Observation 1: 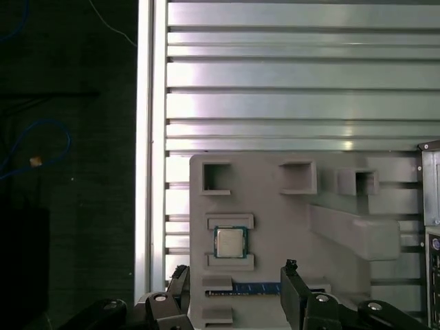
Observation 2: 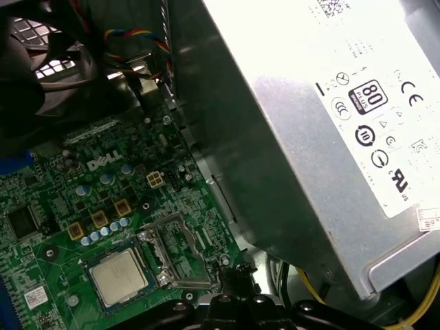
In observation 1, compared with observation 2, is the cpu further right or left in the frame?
right
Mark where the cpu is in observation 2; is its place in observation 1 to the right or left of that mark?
right
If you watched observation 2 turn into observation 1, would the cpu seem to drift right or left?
right
